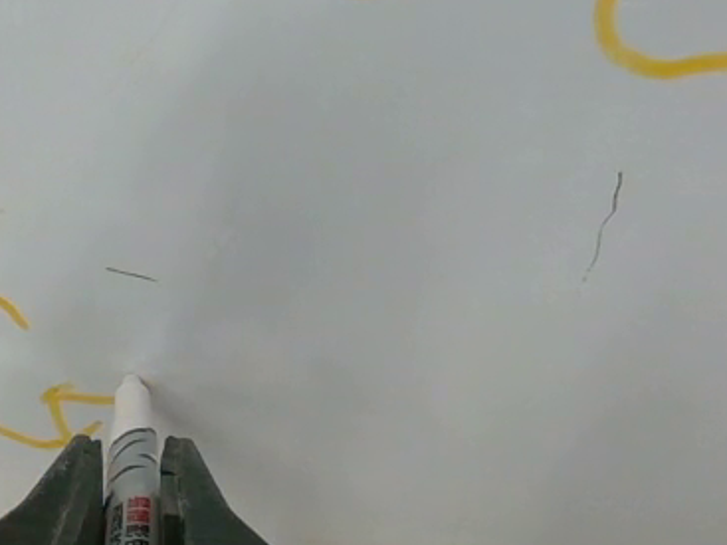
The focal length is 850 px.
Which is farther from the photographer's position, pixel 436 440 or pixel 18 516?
pixel 436 440

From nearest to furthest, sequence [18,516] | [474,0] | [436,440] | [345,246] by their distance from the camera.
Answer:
[18,516], [474,0], [345,246], [436,440]

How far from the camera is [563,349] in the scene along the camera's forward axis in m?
0.179

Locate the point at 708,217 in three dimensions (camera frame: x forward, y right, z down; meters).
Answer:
(0.164, 0.057, -0.009)

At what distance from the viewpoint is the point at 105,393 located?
0.639 ft

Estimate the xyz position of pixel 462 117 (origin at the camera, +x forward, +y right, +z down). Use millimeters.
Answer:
(157, 16, -26)

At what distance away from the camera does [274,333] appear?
0.182m

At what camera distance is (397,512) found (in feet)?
0.674

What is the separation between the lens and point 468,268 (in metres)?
0.172

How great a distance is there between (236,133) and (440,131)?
1.44 inches

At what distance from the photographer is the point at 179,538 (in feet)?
0.313

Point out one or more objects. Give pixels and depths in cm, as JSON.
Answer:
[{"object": "white marker", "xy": [131, 472], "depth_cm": 13.0}, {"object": "whiteboard", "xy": [448, 373], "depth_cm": 18.4}]

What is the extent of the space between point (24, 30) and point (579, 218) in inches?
4.19

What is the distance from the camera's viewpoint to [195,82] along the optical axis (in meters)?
0.156

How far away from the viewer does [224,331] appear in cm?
18.3

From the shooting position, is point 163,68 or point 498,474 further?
point 498,474

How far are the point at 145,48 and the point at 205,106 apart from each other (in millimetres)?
15

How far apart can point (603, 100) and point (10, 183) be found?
0.366 feet
